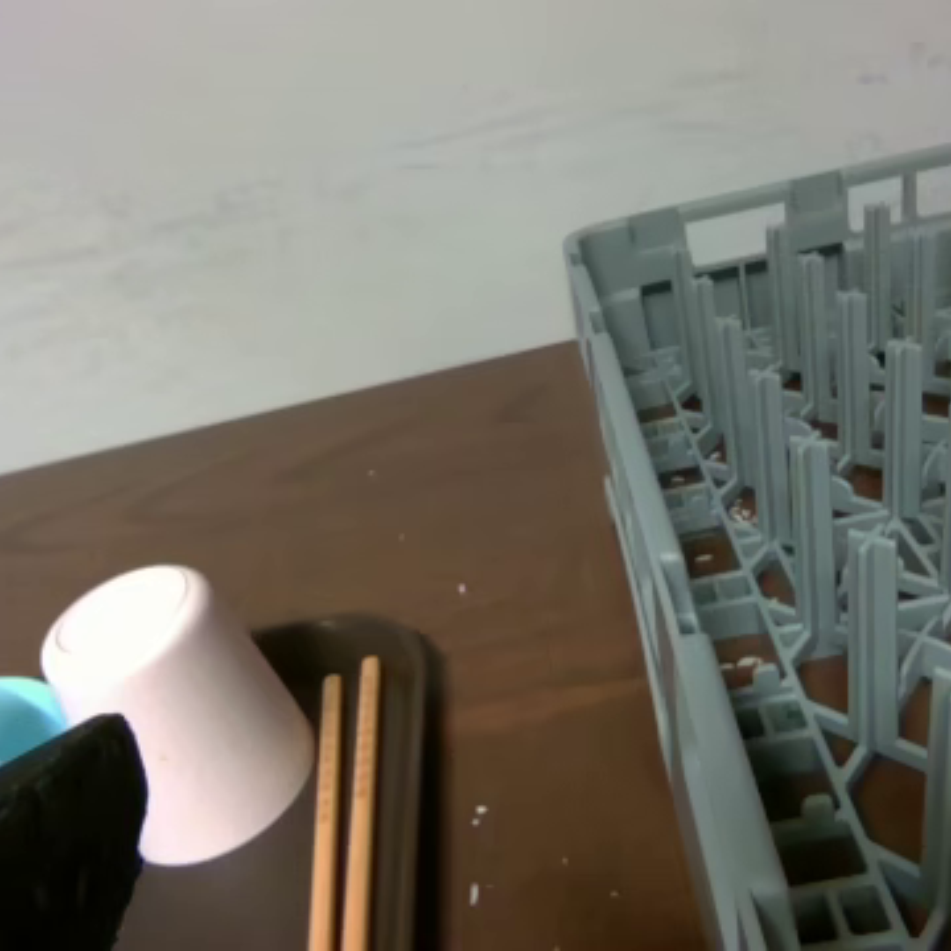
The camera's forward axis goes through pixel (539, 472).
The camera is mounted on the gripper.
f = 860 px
Position of the white cup w.r.t. the fingertips, camera axes x right, y up, z backward, in cm. (-12.1, -2.3, -17.2)
